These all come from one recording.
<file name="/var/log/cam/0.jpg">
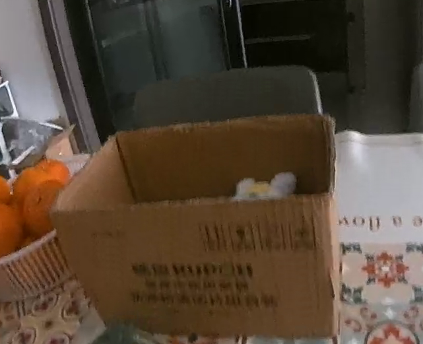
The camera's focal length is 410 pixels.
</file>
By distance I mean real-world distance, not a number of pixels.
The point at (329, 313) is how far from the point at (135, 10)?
about 1606mm
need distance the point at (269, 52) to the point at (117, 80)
about 694mm
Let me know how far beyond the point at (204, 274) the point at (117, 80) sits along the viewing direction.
about 1505mm
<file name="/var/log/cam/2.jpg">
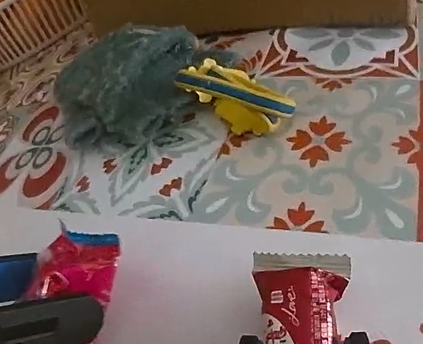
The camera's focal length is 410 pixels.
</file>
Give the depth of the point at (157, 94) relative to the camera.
about 217mm
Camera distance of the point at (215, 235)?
about 164mm
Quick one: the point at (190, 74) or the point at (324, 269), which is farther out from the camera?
the point at (190, 74)
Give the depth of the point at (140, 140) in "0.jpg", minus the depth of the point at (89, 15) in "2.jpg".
143mm
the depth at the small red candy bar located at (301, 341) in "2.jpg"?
about 102mm
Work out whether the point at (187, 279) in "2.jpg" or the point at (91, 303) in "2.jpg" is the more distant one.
the point at (187, 279) in "2.jpg"
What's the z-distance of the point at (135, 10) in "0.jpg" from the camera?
about 1623mm
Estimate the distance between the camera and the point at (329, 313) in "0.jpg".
about 305mm
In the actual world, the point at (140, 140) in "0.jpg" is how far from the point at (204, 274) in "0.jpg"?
about 183mm
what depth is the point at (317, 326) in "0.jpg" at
about 315mm
